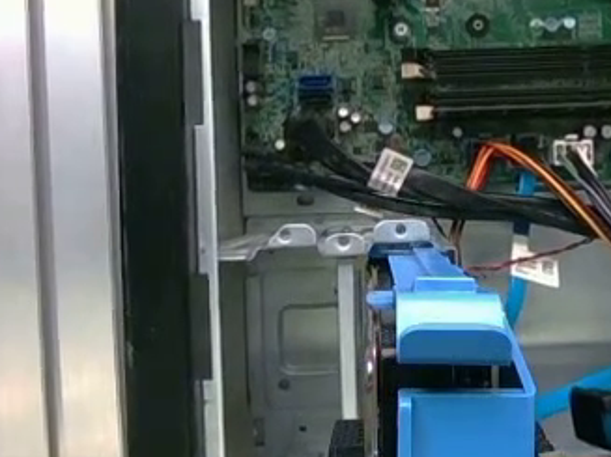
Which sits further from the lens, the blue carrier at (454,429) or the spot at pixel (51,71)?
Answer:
Of the spot at pixel (51,71) and the blue carrier at (454,429), the camera is farther from the spot at pixel (51,71).
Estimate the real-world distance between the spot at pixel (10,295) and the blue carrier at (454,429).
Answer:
The distance from the spot at pixel (10,295) to the blue carrier at (454,429) is 353 millimeters.
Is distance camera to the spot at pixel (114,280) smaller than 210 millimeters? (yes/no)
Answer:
No
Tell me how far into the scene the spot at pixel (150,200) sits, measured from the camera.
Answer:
The distance from the camera to the spot at pixel (150,200) is 221 millimeters.
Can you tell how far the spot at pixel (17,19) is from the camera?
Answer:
The depth at the spot at pixel (17,19) is 407 millimeters.
